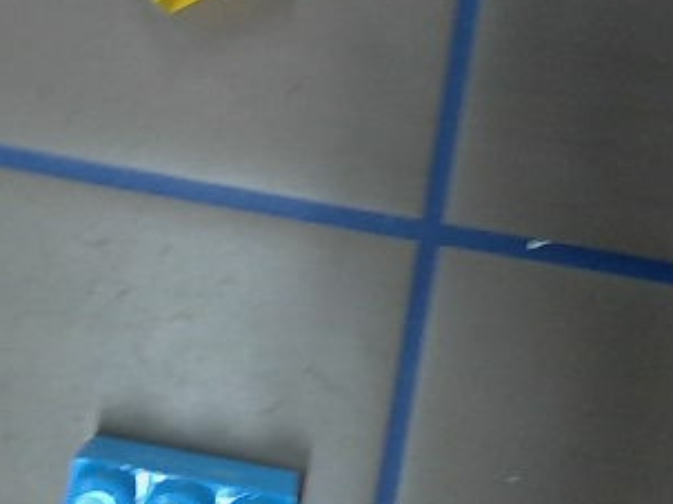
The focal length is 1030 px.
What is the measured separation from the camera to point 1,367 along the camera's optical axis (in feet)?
1.49

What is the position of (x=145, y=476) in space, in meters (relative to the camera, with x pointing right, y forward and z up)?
(-0.080, 0.430, -0.095)

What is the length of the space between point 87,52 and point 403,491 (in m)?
0.24

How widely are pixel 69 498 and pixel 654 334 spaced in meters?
0.26

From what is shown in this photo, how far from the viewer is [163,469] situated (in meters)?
0.44

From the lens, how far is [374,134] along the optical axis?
44.2cm

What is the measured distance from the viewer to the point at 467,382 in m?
0.45

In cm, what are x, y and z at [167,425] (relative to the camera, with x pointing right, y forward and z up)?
(-7.5, 45.7, -7.7)

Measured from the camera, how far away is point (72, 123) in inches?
17.39

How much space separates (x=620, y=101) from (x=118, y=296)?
0.23 m

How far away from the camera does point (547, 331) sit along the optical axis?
0.45 metres

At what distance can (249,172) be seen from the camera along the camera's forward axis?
444mm

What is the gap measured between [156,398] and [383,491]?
0.11 metres

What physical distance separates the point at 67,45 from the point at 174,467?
0.611 feet

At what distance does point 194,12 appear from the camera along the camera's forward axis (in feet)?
1.43

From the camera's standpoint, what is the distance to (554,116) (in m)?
0.44

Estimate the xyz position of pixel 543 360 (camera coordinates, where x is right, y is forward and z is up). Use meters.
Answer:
(0.091, 0.453, -0.048)

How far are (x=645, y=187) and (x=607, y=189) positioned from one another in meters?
0.02
